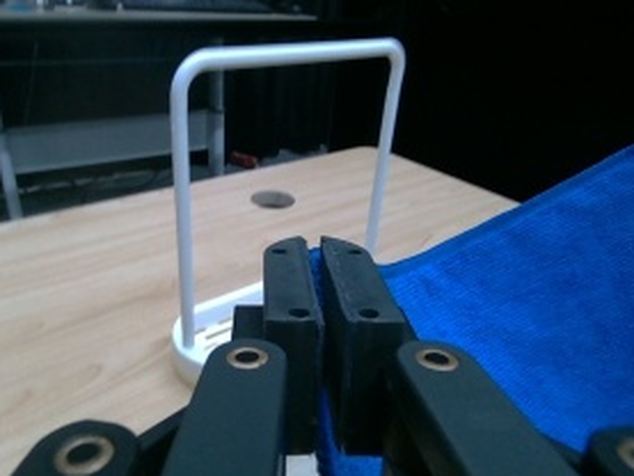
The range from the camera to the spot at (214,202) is 536 mm.
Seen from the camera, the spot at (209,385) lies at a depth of 63 mm.
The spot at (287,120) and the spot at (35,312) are 2328 mm apart.
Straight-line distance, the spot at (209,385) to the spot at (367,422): 30 mm.
